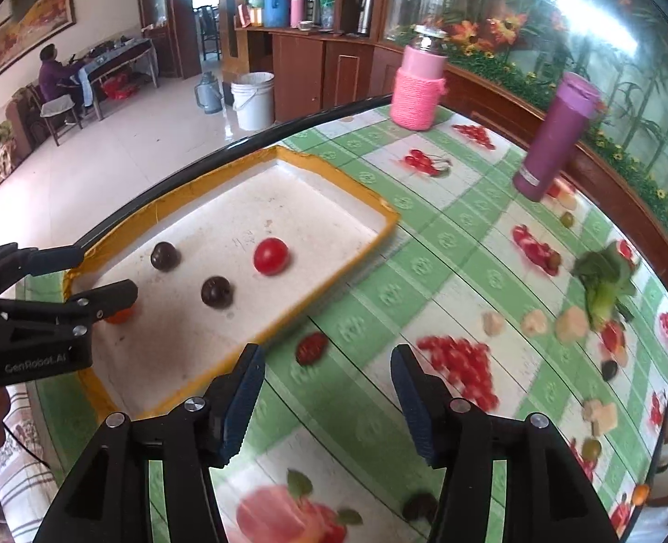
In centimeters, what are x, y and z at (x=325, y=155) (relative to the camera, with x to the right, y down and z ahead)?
(-1.1, -15.7, 36.1)

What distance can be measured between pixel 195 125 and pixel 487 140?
215.3cm

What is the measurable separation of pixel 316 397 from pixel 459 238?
22.5 centimetres

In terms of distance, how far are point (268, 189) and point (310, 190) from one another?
1.89 inches

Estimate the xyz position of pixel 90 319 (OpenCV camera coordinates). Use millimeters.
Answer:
(-123, 24, 102)

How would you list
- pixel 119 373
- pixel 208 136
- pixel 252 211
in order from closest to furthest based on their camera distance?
pixel 119 373, pixel 252 211, pixel 208 136

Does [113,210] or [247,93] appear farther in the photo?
[247,93]

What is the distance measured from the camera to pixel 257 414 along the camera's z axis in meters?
0.184

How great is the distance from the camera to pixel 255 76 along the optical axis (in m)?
1.591

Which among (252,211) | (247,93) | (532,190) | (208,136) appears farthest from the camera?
(208,136)

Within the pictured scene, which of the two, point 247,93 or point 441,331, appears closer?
point 441,331

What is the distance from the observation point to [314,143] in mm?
376

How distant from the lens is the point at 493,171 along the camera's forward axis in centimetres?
39.2

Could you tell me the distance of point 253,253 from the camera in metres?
0.262

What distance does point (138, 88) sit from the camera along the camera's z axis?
2.555m

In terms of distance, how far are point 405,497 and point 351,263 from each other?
0.185 meters

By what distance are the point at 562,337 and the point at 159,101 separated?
135.52 inches

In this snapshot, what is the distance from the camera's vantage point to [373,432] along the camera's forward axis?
0.603 feet

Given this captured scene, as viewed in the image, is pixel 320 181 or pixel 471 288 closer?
pixel 471 288

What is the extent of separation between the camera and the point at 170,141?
1699 mm

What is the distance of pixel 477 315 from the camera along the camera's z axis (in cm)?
24.4

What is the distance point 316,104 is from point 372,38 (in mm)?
493

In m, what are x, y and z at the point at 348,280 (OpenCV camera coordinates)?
(0.013, 0.008, 0.249)
